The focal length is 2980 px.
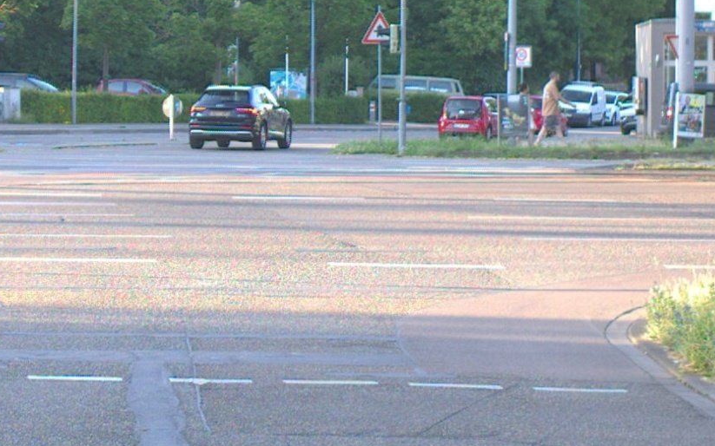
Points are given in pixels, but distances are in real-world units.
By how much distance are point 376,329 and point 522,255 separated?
7.37 m

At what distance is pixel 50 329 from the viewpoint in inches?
739

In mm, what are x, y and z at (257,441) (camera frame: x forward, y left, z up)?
(13674, 458, -995)

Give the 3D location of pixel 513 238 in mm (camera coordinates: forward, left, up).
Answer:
(28455, -1477, -143)

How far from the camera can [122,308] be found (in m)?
20.4

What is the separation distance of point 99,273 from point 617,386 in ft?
25.7

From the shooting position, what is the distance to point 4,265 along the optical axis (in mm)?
24301

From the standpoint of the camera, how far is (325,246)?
27.1 meters

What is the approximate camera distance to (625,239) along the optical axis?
28848mm

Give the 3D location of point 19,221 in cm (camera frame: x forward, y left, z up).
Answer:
(2977, 339, 1)

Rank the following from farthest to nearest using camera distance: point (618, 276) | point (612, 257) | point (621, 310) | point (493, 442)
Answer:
1. point (612, 257)
2. point (618, 276)
3. point (621, 310)
4. point (493, 442)

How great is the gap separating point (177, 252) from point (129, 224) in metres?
3.40

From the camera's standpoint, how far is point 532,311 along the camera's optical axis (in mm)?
21581

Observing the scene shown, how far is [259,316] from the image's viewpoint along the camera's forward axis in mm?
20439

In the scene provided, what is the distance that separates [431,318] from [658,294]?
319cm

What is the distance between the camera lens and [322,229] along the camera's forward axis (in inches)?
1156

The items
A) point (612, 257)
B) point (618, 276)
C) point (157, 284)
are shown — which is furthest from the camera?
point (612, 257)

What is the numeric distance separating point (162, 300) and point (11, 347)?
3.88 meters

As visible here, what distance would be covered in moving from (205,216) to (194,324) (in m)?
11.5

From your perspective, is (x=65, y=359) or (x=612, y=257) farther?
(x=612, y=257)

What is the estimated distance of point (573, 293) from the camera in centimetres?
2338

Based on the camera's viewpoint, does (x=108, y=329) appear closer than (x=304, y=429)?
No

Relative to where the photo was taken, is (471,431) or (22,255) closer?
(471,431)
